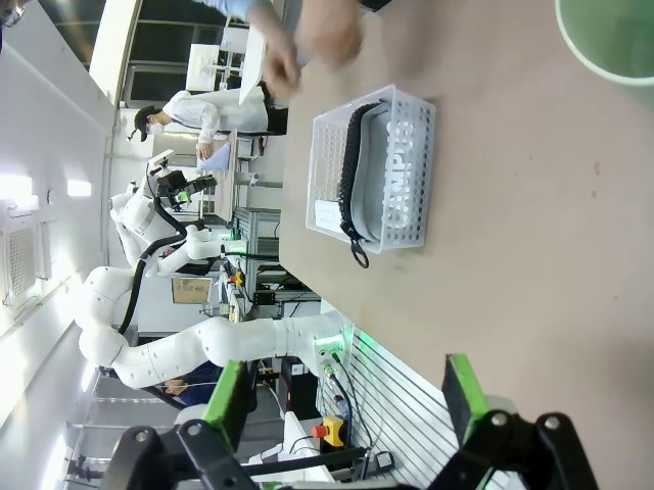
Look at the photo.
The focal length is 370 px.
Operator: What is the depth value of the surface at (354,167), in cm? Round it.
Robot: 47 centimetres
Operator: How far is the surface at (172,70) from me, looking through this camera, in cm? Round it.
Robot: 528 centimetres
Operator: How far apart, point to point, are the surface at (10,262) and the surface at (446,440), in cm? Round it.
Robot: 298 centimetres
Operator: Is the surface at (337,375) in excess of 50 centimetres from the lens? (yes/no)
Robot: Yes
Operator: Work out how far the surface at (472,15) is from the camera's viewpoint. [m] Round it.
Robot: 0.38 metres
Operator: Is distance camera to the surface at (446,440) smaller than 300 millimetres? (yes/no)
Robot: No
